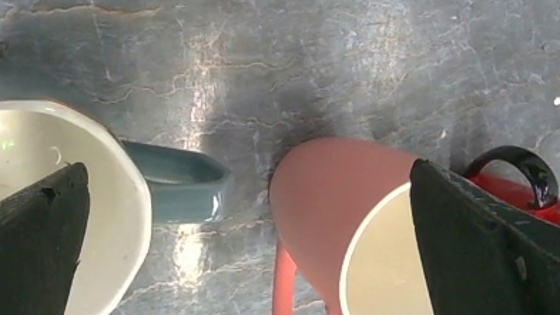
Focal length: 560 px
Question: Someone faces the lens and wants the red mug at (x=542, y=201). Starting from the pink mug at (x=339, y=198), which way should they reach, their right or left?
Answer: Left

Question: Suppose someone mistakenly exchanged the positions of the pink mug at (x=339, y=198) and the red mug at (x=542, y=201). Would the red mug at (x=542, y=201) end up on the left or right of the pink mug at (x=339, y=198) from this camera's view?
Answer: Left

